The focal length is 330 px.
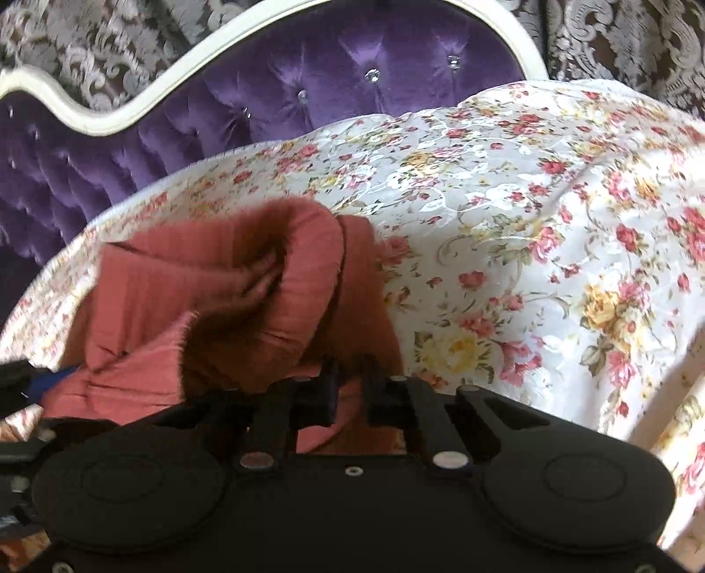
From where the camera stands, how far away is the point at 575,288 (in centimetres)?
15.5

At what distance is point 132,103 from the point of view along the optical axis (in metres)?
0.431

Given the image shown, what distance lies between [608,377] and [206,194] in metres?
0.436

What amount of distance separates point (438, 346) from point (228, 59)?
1.507 ft

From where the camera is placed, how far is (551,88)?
296 mm

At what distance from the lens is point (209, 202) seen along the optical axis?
0.361 meters

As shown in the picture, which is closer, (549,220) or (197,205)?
(549,220)

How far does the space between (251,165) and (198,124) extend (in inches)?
5.83

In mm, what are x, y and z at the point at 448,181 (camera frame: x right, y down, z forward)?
(74, -85, 245)

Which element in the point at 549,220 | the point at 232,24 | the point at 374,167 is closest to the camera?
the point at 549,220

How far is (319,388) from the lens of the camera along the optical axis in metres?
0.097

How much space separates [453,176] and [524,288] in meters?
0.122

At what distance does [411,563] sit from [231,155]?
0.494m

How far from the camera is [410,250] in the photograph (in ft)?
0.694

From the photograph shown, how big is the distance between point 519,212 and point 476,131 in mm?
137

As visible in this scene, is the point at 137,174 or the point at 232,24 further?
the point at 137,174

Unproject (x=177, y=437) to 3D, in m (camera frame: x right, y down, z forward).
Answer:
(-0.038, 0.032, 0.058)

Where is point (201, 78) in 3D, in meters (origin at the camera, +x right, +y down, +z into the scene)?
(-0.228, -0.312, 0.376)

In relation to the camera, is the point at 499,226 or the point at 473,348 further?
the point at 499,226

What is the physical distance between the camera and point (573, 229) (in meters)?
0.176

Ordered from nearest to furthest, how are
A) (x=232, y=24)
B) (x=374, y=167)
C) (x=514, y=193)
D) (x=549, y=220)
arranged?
(x=549, y=220), (x=514, y=193), (x=374, y=167), (x=232, y=24)

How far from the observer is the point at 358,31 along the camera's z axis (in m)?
0.309

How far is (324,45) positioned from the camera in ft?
1.067
